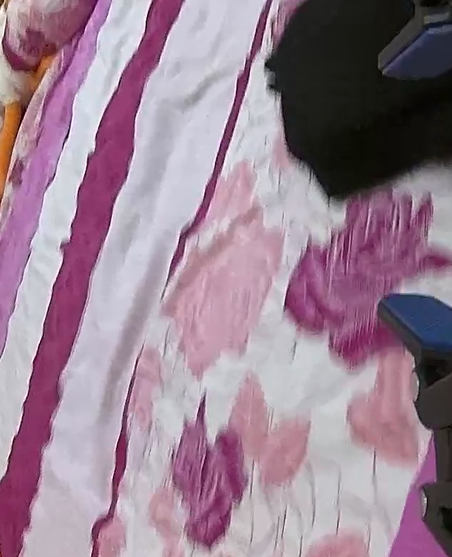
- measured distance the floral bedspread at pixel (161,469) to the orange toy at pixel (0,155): 1.429 m
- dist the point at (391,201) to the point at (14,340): 0.835 m
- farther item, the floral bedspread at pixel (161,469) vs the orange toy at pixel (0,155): the orange toy
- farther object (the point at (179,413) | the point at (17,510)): the point at (17,510)
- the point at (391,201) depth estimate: 0.264 m
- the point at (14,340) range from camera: 0.932 m
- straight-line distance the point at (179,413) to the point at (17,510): 0.475 m
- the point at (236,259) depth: 0.375 m
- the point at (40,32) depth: 1.213 m
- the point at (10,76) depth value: 1.443 m
